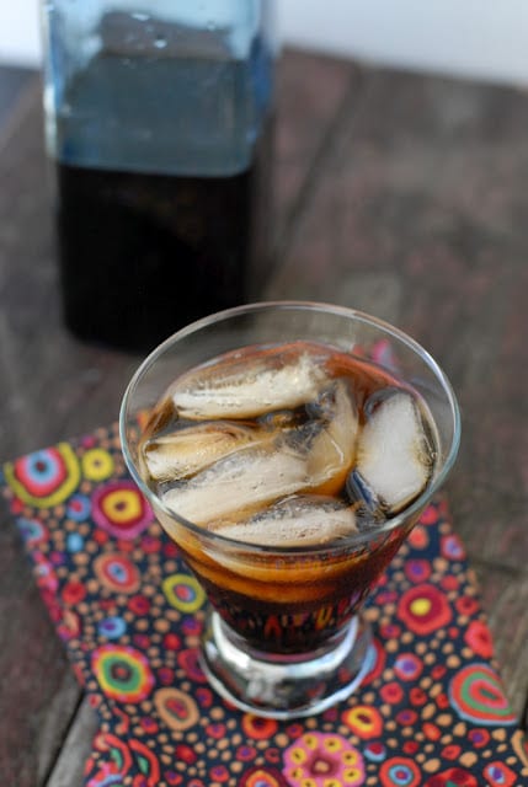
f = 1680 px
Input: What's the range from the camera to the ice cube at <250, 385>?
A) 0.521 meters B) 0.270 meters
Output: A
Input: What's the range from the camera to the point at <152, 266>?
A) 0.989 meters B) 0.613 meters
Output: B
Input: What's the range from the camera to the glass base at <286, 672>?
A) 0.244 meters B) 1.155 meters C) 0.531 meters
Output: C
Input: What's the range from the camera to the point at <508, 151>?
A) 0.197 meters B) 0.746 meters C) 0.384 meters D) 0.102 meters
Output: B
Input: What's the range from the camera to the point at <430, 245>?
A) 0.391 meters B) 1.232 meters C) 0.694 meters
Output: C
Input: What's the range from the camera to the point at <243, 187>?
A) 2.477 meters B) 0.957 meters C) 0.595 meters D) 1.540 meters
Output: C
